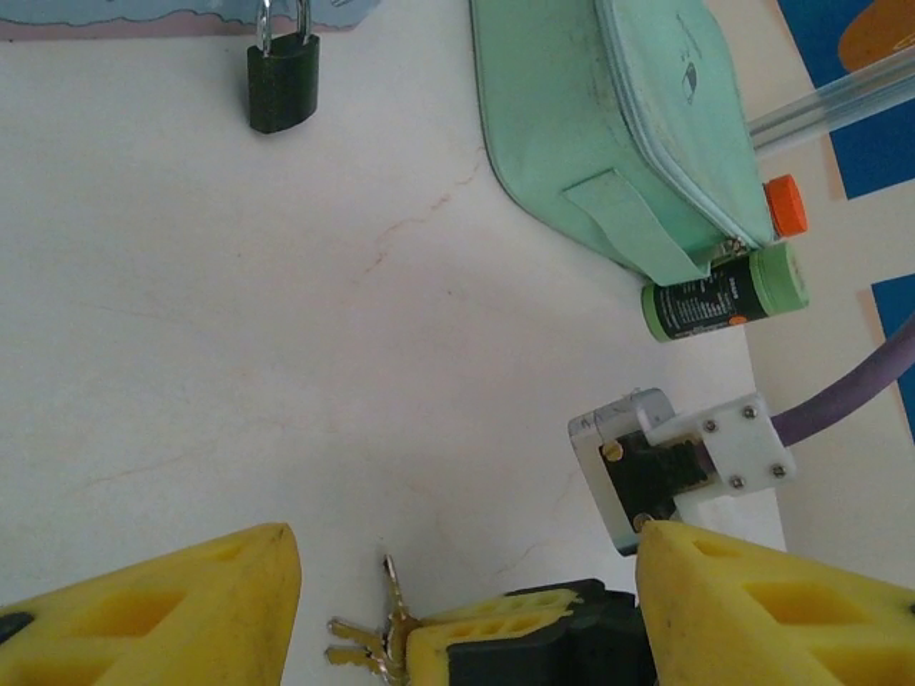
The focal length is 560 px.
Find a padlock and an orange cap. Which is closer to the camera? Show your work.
Padlock: pixel (280, 63), depth ≈ 19.4 cm
Orange cap: pixel (787, 206), depth ≈ 45.8 cm
Depths: 19.4 < 45.8
Answer: padlock
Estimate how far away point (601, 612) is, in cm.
16.6
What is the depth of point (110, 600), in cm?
6.9
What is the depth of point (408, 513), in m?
0.223
